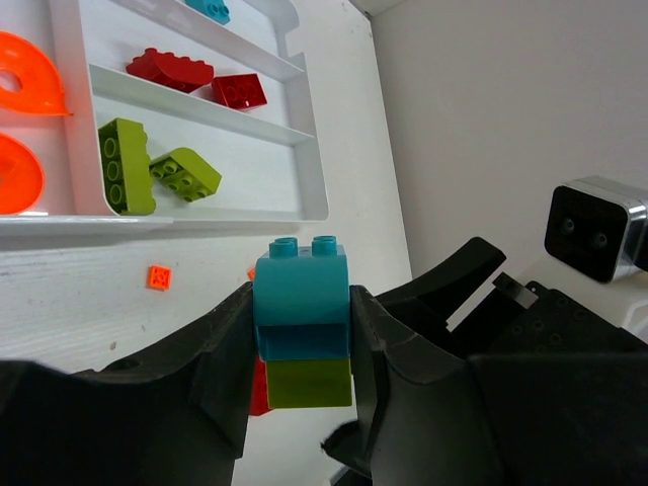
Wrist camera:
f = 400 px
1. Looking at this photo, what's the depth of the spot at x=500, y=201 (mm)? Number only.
690
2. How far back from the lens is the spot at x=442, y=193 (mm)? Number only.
744
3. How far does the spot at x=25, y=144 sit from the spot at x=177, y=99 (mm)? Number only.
112
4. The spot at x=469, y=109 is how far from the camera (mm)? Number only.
710
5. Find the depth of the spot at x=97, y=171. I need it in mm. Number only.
238
